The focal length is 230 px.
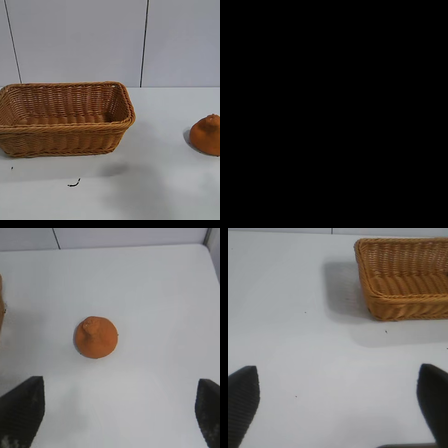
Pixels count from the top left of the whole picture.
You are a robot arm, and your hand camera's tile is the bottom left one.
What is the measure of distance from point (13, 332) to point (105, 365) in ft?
0.621

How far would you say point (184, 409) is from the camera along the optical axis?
1.269 ft

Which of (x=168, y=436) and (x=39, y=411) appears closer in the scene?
(x=39, y=411)

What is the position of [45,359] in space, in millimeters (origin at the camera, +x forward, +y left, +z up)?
(434, 117, -39)

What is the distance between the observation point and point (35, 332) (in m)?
0.453

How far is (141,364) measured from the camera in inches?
16.32

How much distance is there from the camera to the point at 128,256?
509 millimetres

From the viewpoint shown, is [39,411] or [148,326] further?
[148,326]

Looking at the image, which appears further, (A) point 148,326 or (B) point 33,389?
(A) point 148,326

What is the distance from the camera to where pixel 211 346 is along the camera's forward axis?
0.413m

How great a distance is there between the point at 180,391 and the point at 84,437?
17.6 cm

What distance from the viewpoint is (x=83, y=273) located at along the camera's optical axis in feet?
1.644

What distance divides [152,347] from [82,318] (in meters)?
0.146

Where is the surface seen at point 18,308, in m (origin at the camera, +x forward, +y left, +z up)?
(0.476, 0.181, 0.060)

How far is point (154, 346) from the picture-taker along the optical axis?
1.388 feet

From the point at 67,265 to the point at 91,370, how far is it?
0.782 ft

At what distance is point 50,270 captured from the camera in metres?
0.509

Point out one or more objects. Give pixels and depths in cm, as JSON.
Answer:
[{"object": "orange", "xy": [95, 338], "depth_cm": 40.5}]
